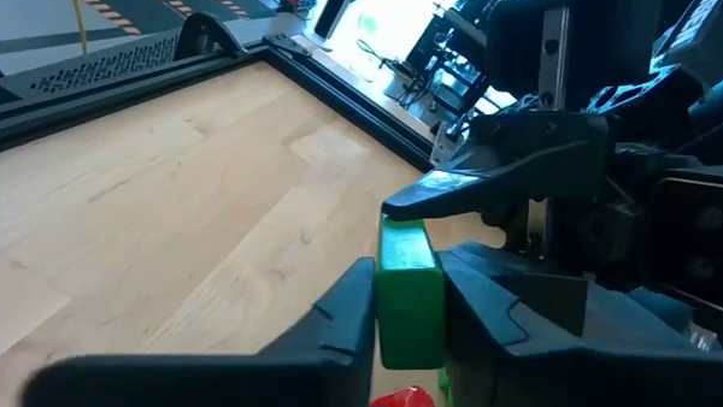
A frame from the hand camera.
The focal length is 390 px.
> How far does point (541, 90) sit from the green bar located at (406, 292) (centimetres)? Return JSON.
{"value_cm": 12.0}
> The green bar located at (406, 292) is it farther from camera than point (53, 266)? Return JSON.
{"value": false}
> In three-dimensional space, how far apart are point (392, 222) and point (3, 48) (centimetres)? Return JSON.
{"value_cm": 204.2}
